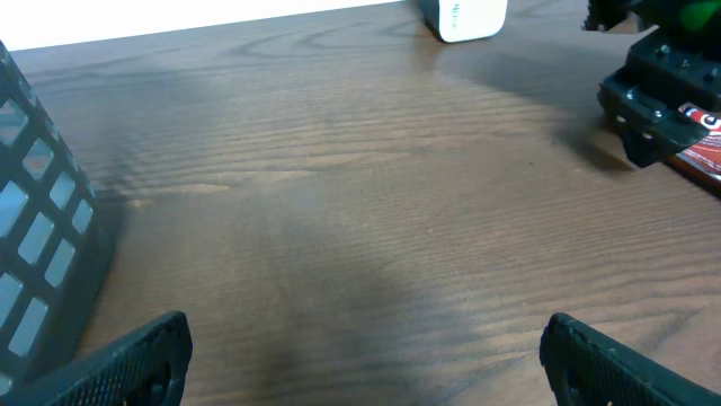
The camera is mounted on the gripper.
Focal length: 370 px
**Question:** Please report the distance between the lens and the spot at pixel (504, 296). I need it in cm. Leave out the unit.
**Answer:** 23.3

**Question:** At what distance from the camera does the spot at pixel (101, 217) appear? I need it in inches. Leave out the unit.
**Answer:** 11.0

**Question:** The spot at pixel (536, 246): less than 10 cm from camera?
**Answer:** nope

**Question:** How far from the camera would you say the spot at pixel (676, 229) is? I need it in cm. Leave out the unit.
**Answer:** 26.5

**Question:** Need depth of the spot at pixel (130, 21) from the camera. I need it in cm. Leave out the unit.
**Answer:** 49.5

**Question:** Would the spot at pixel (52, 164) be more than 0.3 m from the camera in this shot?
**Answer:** nope

